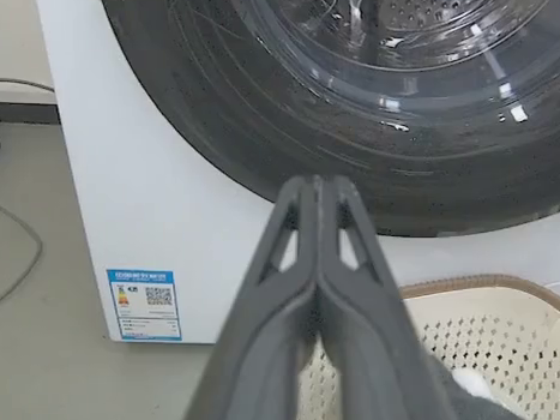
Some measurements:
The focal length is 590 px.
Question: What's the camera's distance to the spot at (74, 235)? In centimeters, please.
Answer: From where the picture was taken, the spot at (74, 235) is about 90.4 centimeters away.

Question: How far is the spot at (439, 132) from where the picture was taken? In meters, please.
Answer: The spot at (439, 132) has a depth from the camera of 0.497 meters.

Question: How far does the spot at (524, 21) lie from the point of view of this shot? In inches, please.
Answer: The estimated depth of the spot at (524, 21) from the camera is 18.9 inches.

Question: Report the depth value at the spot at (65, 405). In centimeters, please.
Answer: The camera is separated from the spot at (65, 405) by 68.1 centimeters.

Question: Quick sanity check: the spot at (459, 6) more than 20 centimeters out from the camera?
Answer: yes

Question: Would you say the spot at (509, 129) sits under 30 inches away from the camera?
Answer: yes

